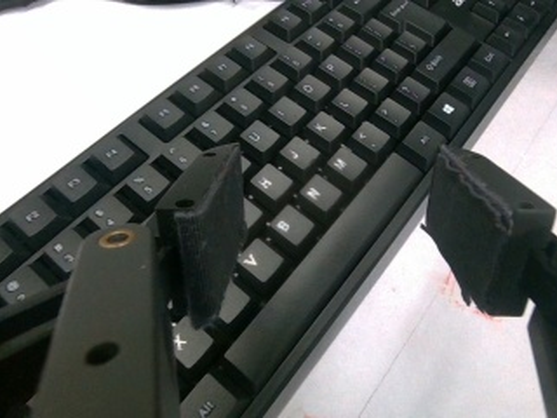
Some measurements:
Q: Not the pixel distance, the real one: how far is the keyboard @ (317, 112) from point (14, 30)?
A: About 19.2 cm.
Q: Camera-to-keyboard @ (317, 112) range?
A: Depth: 17.9 cm.
Q: Give me the range from the camera to point (315, 23).
A: I'd estimate 20.7 cm.
Q: Could you estimate how far point (338, 86) is from the camera?
A: Looks like 18.4 cm.
Q: From this vantage point, how far off is point (166, 258)?
A: Roughly 8.0 cm from the viewpoint.
Q: Distance of point (248, 235) from the lens?
A: Maybe 14.9 cm.
Q: How far would I have to move to get from point (35, 183) to point (166, 258) in a straight line?
A: Somewhere around 14.0 cm.
